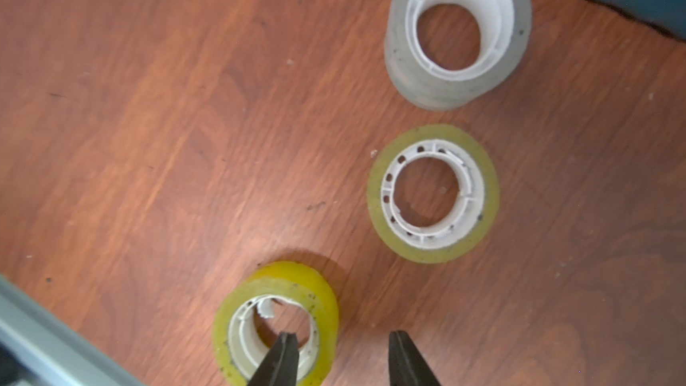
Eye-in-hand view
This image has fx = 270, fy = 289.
(1) The flat yellowish roll at (432, 251) is the target. How far do I shift sideways and vertically to align?
[a] left by 3 cm / down by 3 cm
[b] right by 3 cm / down by 3 cm
[c] left by 3 cm / up by 3 cm
[d] right by 3 cm / up by 3 cm
Solution: [d]
(2) Compute the left/right, up/down and forward/back components of the move to the aluminium rail at (57, 355), in the hand frame.
[a] left by 14 cm / down by 3 cm / forward by 2 cm
[b] left by 14 cm / up by 3 cm / forward by 2 cm
[c] right by 14 cm / down by 3 cm / forward by 2 cm
[d] right by 14 cm / up by 3 cm / forward by 2 cm
Solution: [a]
(3) What's the camera's distance to the flat yellowish roll at (432, 251)?
[a] 10 cm
[b] 26 cm
[c] 16 cm
[d] 43 cm
Solution: [a]
